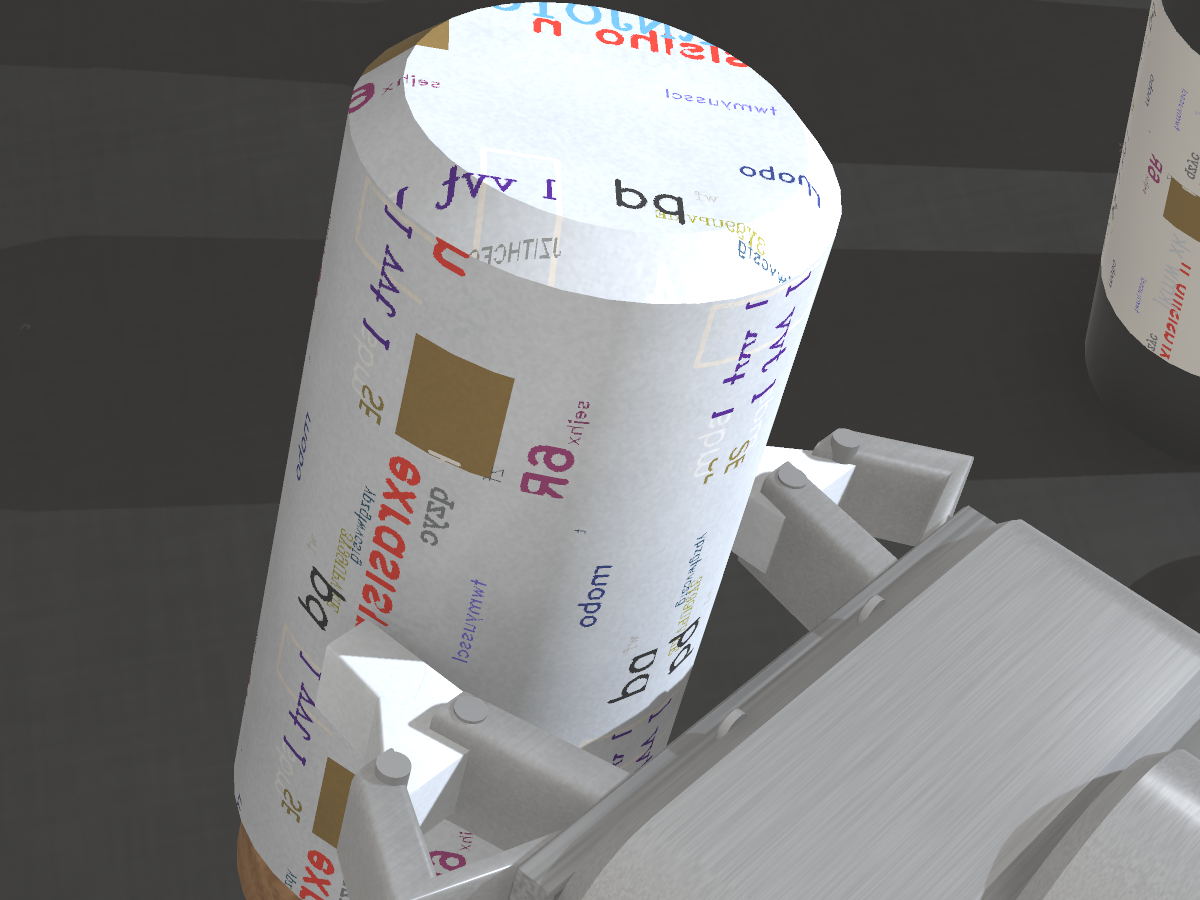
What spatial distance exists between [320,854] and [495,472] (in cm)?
8.2

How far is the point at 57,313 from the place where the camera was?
2.657ft

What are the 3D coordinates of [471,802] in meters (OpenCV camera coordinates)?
(-0.017, 0.046, 0.325)

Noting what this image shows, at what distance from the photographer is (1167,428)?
754 mm

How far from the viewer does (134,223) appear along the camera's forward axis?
32.81 inches

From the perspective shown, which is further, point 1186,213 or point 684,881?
point 1186,213

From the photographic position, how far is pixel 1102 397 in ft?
2.54

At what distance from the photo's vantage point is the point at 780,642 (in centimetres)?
72.4

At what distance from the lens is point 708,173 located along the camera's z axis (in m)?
0.31

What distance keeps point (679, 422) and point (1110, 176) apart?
21.84 inches

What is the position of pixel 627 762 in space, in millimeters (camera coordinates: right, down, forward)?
(4, 45, 358)

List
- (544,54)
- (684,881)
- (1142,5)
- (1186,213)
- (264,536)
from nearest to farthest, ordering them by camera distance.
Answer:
1. (684,881)
2. (544,54)
3. (1186,213)
4. (264,536)
5. (1142,5)

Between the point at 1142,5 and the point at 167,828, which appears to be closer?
the point at 167,828

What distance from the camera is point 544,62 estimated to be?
1.054 ft

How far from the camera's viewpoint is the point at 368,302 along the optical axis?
311 millimetres

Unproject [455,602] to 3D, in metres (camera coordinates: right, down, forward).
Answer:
(-0.019, 0.020, 0.327)

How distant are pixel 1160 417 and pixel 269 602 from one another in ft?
1.48

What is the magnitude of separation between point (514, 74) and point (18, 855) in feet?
1.42

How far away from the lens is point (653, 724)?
0.36 meters

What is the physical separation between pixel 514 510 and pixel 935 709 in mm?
62

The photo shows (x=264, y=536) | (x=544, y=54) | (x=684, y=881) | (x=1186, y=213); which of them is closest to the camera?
(x=684, y=881)

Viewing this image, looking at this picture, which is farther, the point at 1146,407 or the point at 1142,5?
the point at 1142,5

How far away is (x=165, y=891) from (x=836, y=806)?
0.41 m
